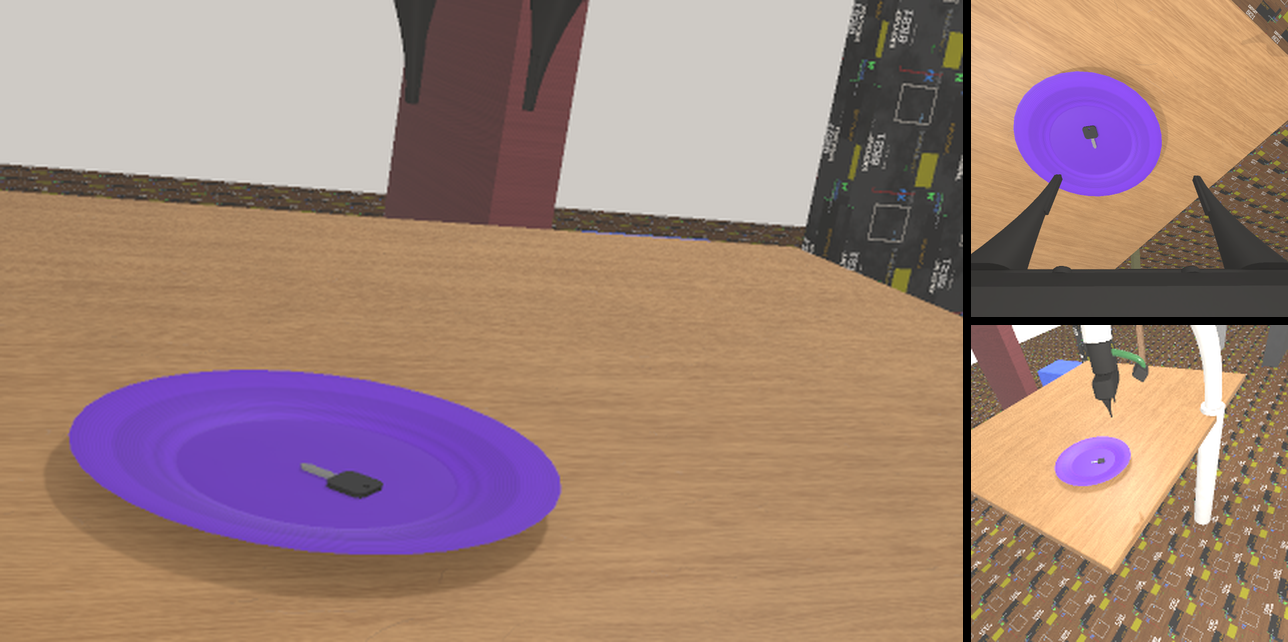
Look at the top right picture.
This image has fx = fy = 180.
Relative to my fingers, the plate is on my left.
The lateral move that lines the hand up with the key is 6.7 centimeters to the left.
